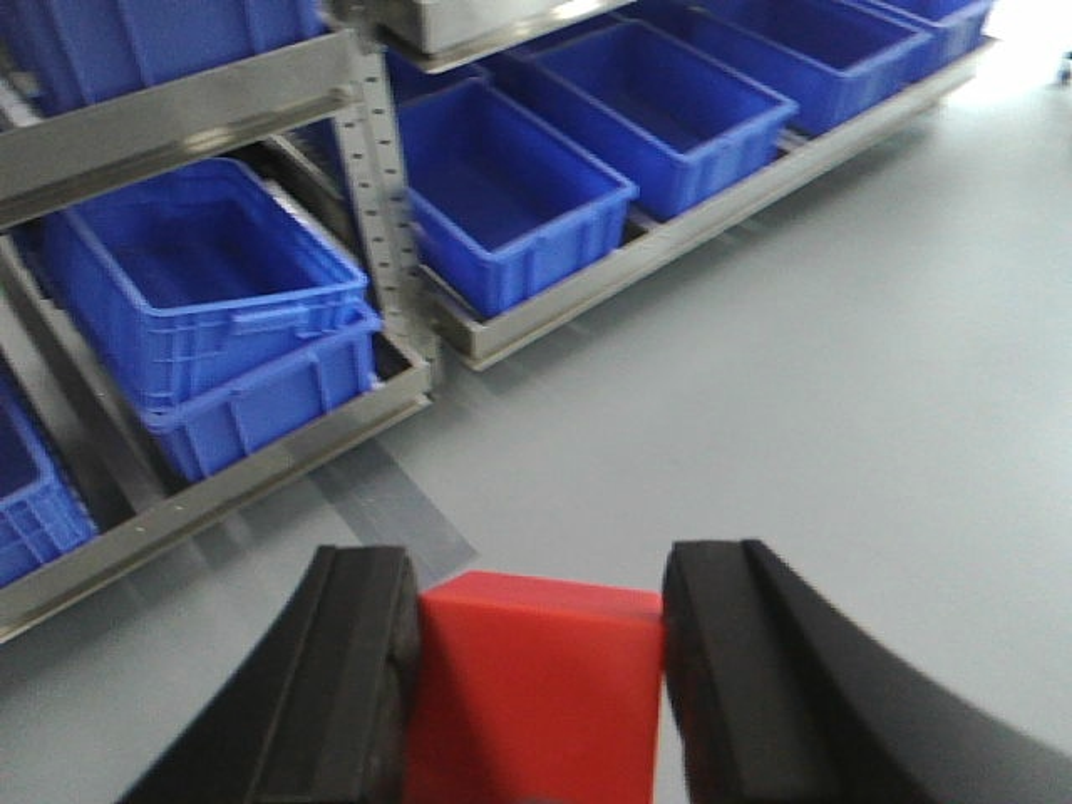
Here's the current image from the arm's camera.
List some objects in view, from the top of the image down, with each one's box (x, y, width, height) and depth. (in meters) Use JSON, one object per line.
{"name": "blue plastic crate", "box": [0, 0, 322, 114], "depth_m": 0.863}
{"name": "blue plastic crate", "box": [623, 0, 303, 134], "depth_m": 2.111}
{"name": "metal shelving rack", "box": [0, 0, 437, 642], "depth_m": 1.173}
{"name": "blue plastic crate", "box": [499, 22, 297, 197], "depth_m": 1.983}
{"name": "blue plastic crate", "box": [400, 82, 236, 235], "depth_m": 1.717}
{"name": "blue plastic crate", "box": [44, 159, 323, 251], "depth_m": 1.396}
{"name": "blue plastic crate", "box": [139, 303, 241, 178], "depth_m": 1.160}
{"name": "blue plastic crate", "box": [0, 367, 97, 219], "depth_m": 1.063}

